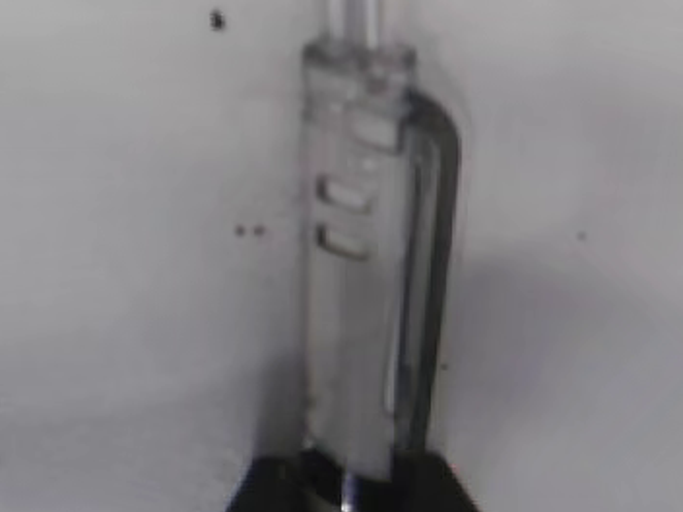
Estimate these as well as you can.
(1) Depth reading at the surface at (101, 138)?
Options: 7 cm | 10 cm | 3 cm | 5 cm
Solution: 10 cm
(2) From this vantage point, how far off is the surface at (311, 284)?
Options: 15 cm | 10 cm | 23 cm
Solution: 10 cm
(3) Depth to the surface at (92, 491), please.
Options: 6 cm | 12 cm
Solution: 12 cm
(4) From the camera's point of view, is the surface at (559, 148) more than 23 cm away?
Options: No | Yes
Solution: No
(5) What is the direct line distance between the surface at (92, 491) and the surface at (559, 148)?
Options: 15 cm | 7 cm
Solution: 7 cm
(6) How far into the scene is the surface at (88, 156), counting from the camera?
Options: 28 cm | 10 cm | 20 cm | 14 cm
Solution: 10 cm
